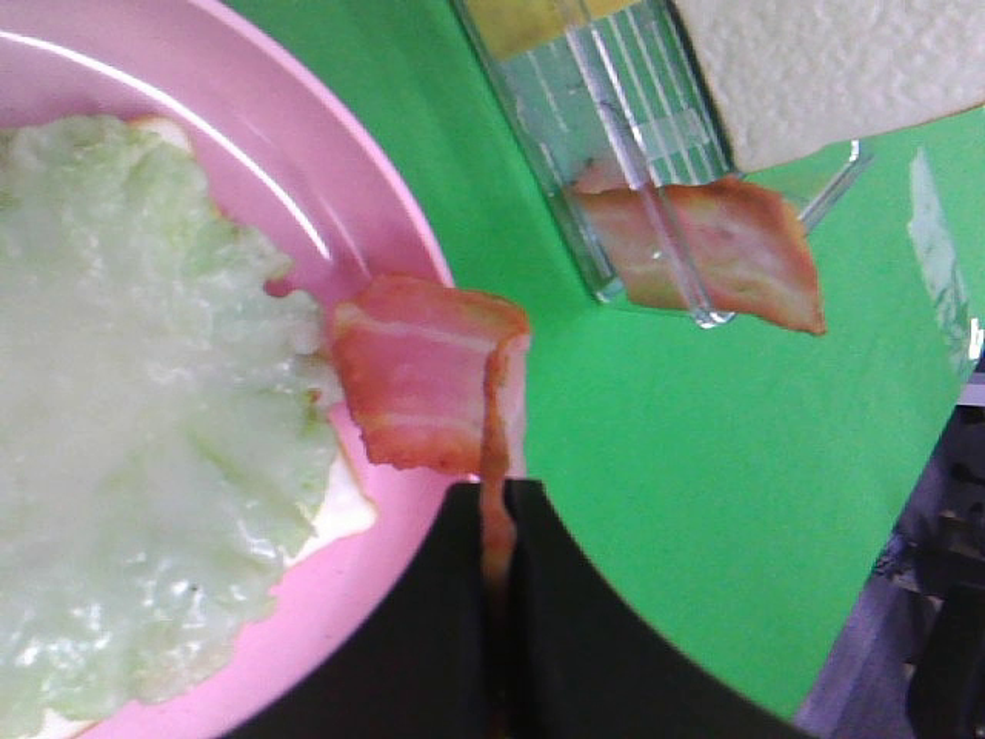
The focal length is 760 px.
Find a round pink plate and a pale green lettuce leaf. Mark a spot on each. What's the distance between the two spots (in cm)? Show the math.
Round pink plate: at (354, 202), depth ~ 18.9 cm
Pale green lettuce leaf: at (139, 430), depth ~ 15.1 cm
Difference across the image ~ 6.3 cm
Depth difference = 18.9 - 15.1 = 3.8 cm
Distance = sqrt(difference across the image**2 + depth difference**2) = sqrt(6.3**2 + 3.8**2) = 7.4 cm
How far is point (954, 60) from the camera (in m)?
0.249
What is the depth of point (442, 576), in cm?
8.8
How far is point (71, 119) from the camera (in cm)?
14.9
